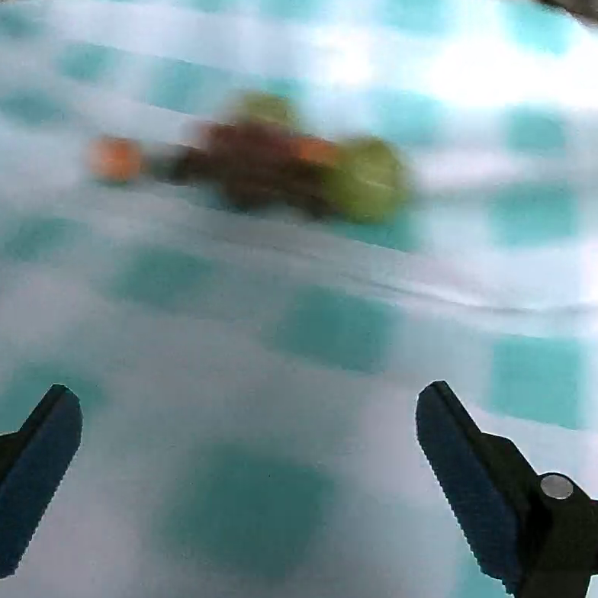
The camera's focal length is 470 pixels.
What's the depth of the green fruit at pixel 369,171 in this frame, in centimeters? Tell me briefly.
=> Along the camera's viewing axis, the green fruit at pixel 369,171 is 28.8 centimeters out.
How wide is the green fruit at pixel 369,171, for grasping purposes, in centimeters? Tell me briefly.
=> The green fruit at pixel 369,171 measures 5.1 centimeters across.
